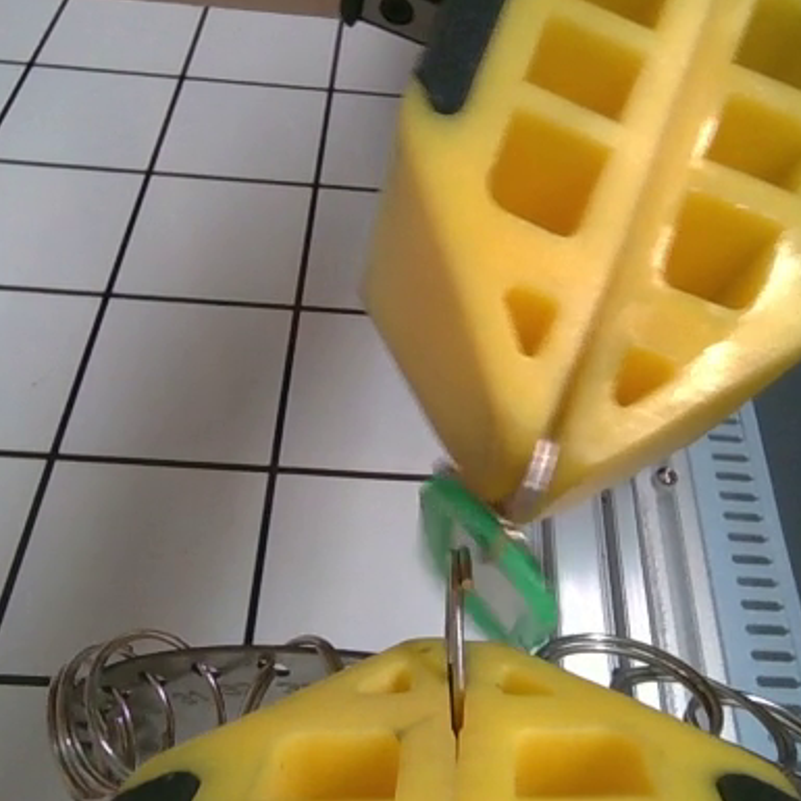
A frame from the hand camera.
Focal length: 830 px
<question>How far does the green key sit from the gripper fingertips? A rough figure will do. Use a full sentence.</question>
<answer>The Euclidean distance from the gripper fingertips to the green key is 2cm.</answer>
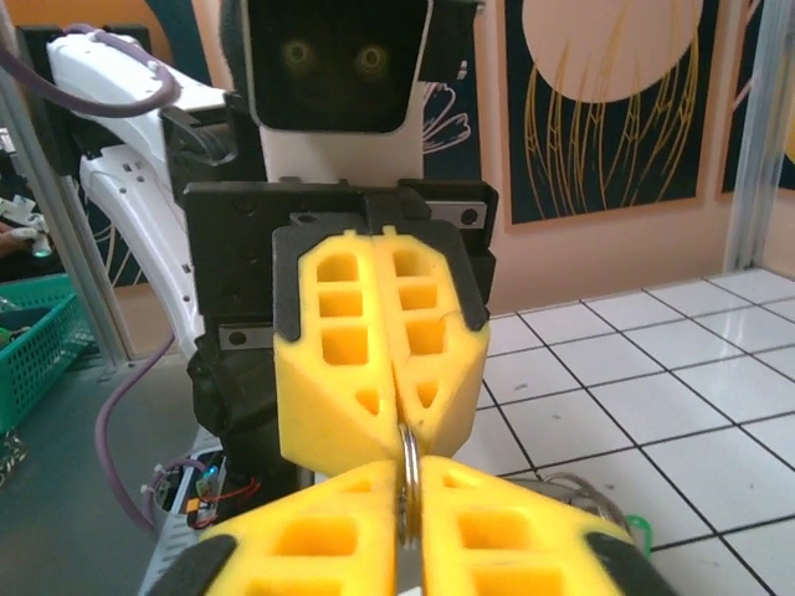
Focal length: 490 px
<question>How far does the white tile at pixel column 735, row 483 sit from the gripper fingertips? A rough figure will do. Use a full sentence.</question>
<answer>The Euclidean distance from the gripper fingertips to the white tile at pixel column 735, row 483 is 42cm.</answer>
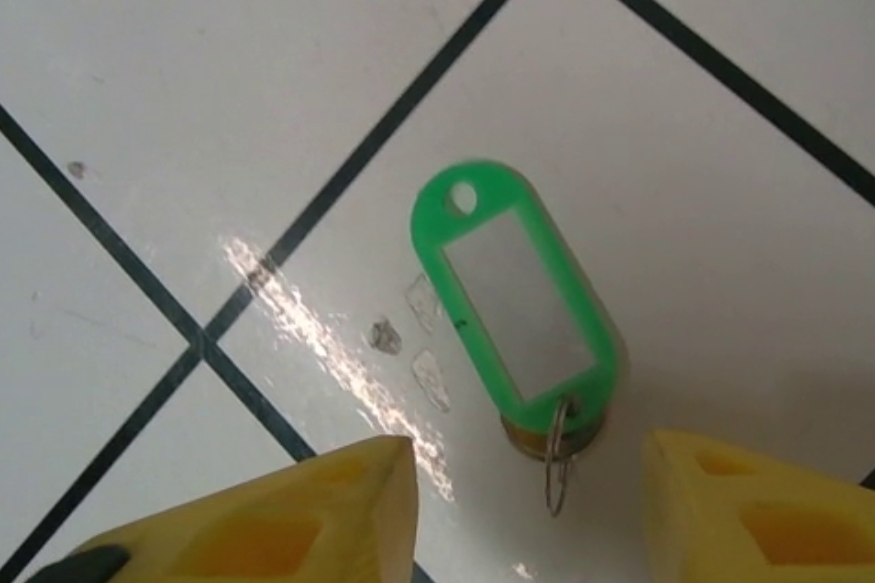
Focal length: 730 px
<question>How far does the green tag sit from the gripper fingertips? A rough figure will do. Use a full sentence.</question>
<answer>The Euclidean distance from the gripper fingertips to the green tag is 3cm.</answer>
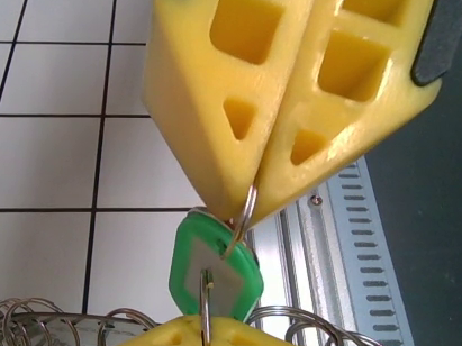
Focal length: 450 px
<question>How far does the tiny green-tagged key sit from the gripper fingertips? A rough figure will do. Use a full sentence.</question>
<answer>The Euclidean distance from the gripper fingertips to the tiny green-tagged key is 2cm.</answer>
